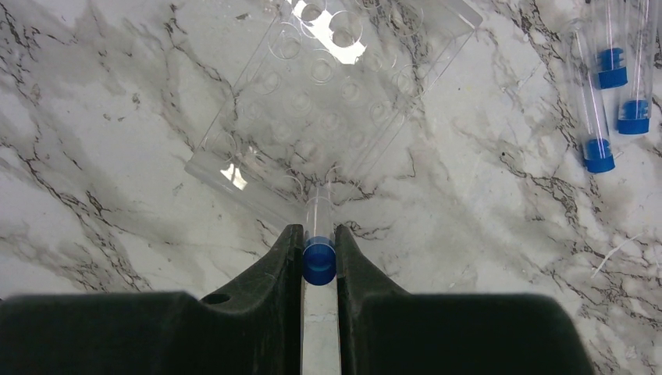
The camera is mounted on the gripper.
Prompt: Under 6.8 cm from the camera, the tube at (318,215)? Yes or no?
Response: No.

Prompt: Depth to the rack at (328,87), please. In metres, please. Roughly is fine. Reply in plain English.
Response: The rack at (328,87) sits 0.18 m from the camera.

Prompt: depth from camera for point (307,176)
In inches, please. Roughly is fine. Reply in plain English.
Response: From the viewpoint of this photo, point (307,176) is 8 in away.

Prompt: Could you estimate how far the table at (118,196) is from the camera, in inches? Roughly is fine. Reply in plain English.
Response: The table at (118,196) appears at a camera distance of 8 in.

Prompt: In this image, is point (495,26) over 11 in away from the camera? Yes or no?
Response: No.

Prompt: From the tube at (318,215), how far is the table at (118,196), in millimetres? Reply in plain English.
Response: The distance of the tube at (318,215) from the table at (118,196) is about 128 mm.

